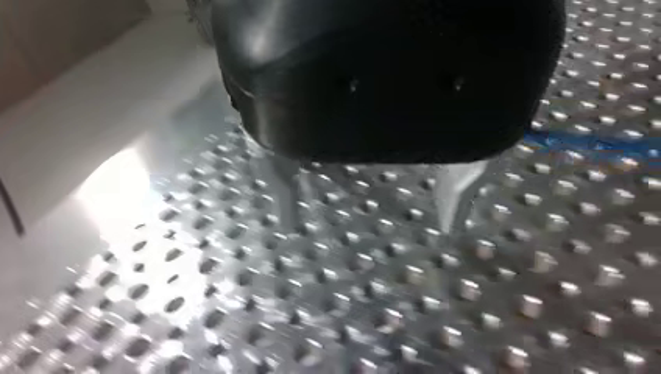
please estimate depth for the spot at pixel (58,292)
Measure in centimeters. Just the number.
20.4
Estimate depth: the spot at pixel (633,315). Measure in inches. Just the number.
5.7
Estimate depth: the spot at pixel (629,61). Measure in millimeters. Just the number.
245
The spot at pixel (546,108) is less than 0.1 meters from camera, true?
no
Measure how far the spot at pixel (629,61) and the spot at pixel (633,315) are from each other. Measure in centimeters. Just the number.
15.9
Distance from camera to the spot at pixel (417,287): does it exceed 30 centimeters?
no
